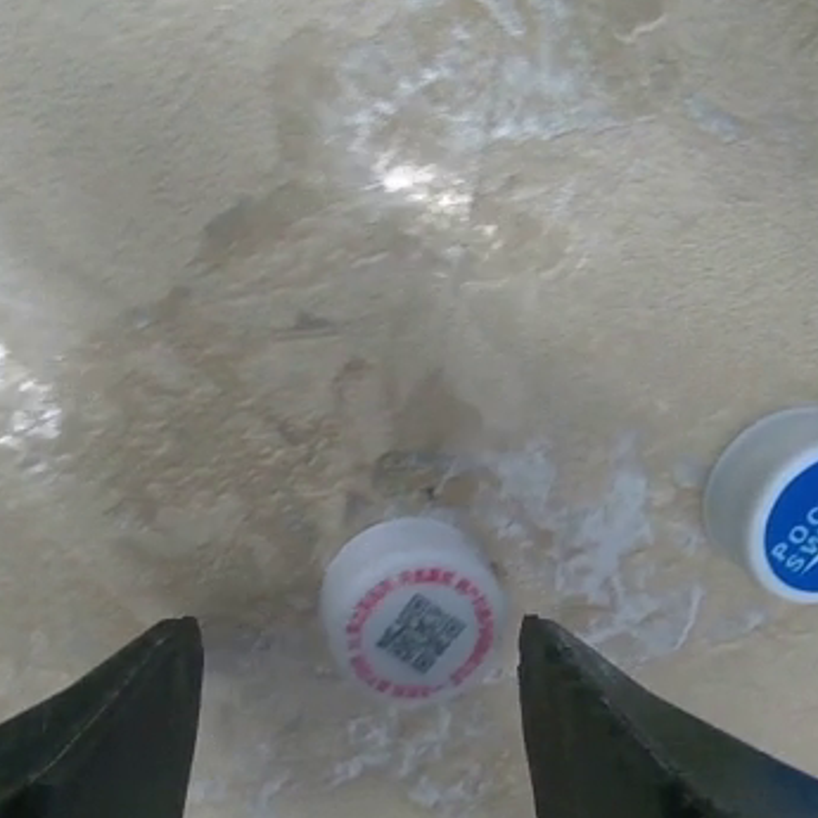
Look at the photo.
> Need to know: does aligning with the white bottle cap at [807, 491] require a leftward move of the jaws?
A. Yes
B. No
B
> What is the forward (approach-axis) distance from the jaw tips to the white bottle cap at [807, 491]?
0.6 inches.
